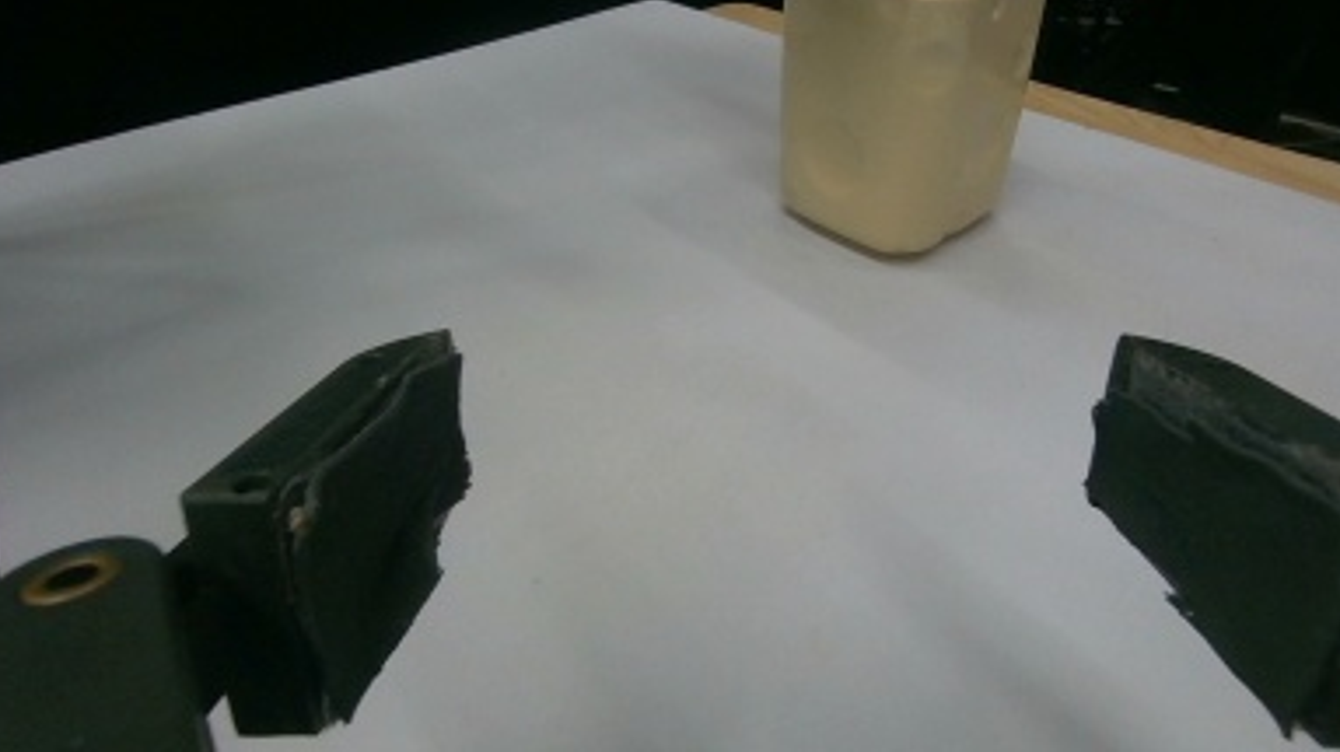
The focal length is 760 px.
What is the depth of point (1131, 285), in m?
0.305
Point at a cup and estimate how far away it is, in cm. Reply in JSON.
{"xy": [911, 85], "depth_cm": 27.3}
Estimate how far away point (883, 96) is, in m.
0.280
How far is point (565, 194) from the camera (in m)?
0.385
